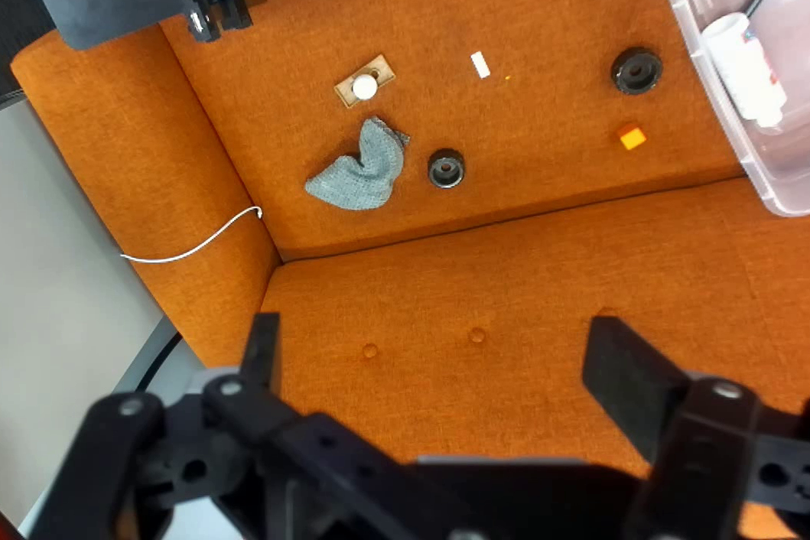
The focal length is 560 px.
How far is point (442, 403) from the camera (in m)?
0.83
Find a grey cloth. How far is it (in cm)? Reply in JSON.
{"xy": [353, 185], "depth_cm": 93.0}
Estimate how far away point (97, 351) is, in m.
1.00
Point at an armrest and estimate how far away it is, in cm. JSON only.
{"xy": [112, 97], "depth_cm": 86.9}
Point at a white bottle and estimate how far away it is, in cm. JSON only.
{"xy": [751, 83], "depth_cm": 75.8}
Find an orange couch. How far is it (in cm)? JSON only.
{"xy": [435, 292], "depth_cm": 92.8}
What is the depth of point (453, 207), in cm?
100.5
